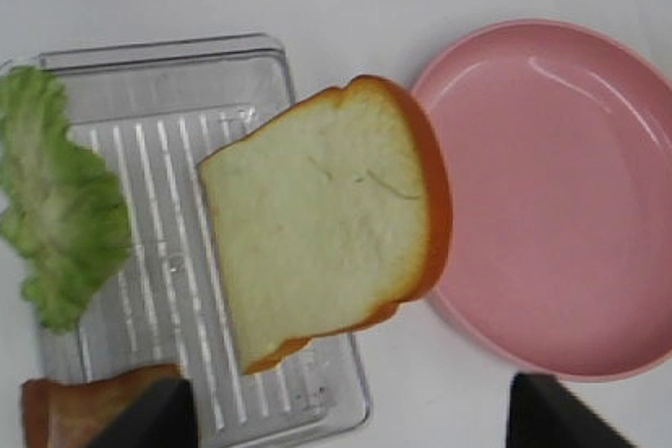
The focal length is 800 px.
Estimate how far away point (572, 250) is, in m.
0.460
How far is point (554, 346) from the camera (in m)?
0.435
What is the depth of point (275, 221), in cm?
36.4
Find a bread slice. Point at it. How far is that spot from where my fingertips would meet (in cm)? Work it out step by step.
Where the fingertips would meet: pixel (347, 432), depth: about 12.1 cm
Bread slice: pixel (328, 202), depth: about 34.2 cm
Ahead = object depth - fingertip depth = 34.2 - 12.1 = 22.1 cm
Right of the fingertips: about -0.8 cm
Down from the fingertips: about -4.0 cm
Total distance = sqrt(ahead^2 + right^2 + down^2) = sqrt(22.1^2 + (-0.8)^2 + (-4.0)^2) = 22.5 cm
